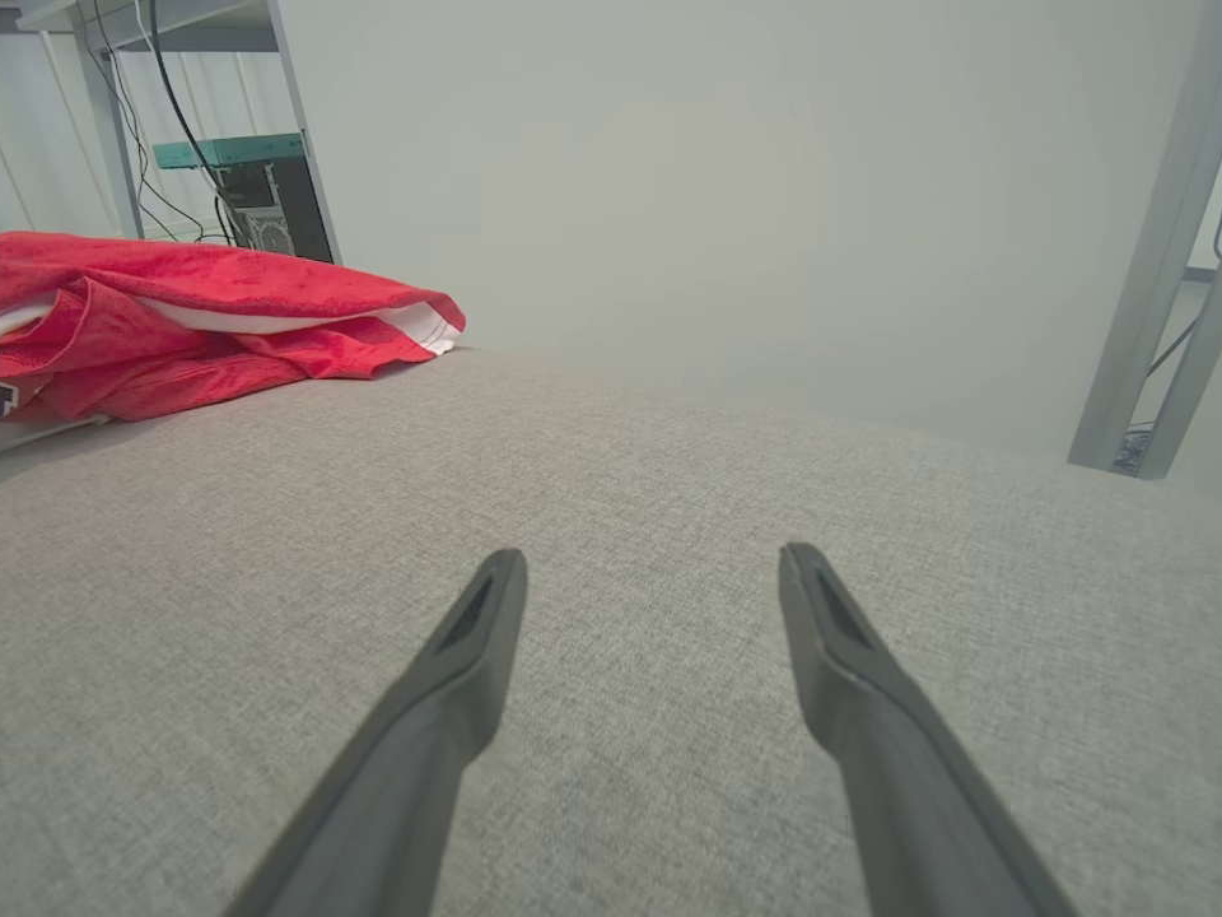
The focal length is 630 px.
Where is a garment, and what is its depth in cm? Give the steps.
Position in the image: (59, 335)
Edge pixels: (121, 240), (154, 416)
Span in the image = sqrt((154 - 121)^2 + (416 - 240)^2) = 179 px
True span: about 8.3 cm
Distance from the camera = focal length * true span / span in the image = 630 * 8.3 / 179 = 29.2 cm
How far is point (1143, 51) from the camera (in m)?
0.378
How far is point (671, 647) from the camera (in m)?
0.149
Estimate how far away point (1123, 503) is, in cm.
21.5
